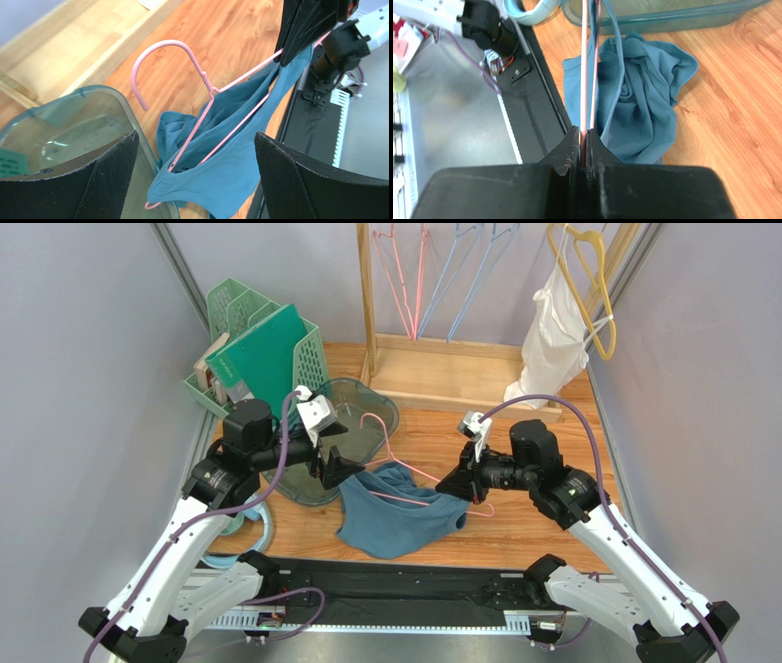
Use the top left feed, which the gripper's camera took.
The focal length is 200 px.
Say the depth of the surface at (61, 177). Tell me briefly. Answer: Around 66 millimetres.
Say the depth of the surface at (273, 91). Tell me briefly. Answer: Around 271 millimetres.
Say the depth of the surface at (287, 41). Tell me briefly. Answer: Around 238 millimetres.
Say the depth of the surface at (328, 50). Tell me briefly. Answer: Around 436 millimetres.
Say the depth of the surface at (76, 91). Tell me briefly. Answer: Around 404 millimetres.
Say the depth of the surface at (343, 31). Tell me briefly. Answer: Around 412 millimetres.
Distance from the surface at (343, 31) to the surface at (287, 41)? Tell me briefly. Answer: About 278 millimetres, straight-line.
